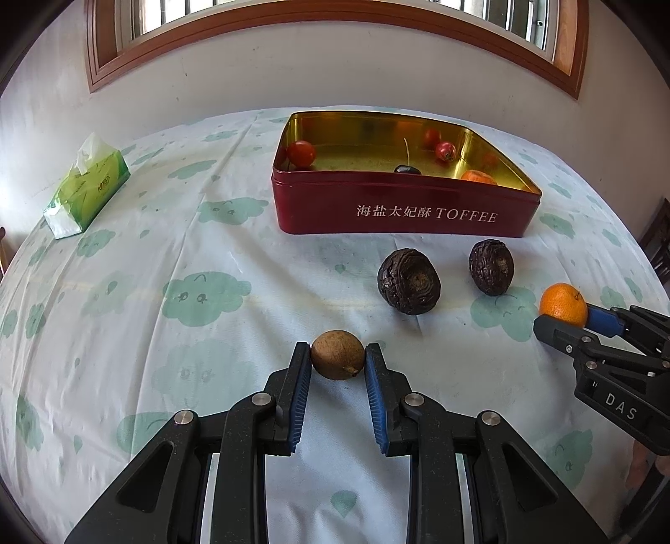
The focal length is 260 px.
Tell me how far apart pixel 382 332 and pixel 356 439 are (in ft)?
0.198

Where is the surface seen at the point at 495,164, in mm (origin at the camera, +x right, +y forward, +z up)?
(183, 234, 138)

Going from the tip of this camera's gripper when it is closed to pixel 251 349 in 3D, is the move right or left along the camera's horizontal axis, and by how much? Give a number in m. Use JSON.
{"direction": "left", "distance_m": 0.047}

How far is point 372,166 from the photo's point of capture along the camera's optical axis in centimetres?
26.5

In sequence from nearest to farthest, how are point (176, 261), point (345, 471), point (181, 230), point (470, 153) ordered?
point (345, 471) < point (176, 261) < point (181, 230) < point (470, 153)

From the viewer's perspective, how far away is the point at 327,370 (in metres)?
0.112

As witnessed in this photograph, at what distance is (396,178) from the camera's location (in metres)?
0.158

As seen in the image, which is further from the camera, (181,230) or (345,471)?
(181,230)

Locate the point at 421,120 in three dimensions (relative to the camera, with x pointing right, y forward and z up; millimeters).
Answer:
(108, 271, 210)

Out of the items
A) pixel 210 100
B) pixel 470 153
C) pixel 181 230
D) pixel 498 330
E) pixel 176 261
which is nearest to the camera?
pixel 498 330

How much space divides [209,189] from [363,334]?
217 mm

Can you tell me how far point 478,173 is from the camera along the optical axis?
209mm

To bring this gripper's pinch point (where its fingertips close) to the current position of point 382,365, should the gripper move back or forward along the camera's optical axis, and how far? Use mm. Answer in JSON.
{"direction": "back", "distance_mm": 30}

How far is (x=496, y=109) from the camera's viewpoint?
0.504 metres

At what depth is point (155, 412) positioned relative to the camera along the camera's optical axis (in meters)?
0.102

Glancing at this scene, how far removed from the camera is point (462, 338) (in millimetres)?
139

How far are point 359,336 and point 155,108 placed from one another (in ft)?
2.622

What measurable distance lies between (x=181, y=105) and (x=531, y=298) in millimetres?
813

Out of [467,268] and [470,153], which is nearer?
[467,268]

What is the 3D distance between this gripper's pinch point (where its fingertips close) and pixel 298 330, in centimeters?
2.5

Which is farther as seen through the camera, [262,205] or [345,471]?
[262,205]

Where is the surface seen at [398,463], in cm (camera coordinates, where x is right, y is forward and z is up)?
(2.8, 9.6, -8.4)

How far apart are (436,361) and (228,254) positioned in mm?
155

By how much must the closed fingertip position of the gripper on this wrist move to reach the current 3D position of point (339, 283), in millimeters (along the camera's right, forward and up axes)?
(2, 31, 34)

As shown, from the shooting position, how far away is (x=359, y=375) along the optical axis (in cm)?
12.5

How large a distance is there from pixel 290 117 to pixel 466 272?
0.240 metres

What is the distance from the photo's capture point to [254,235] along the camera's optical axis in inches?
7.45
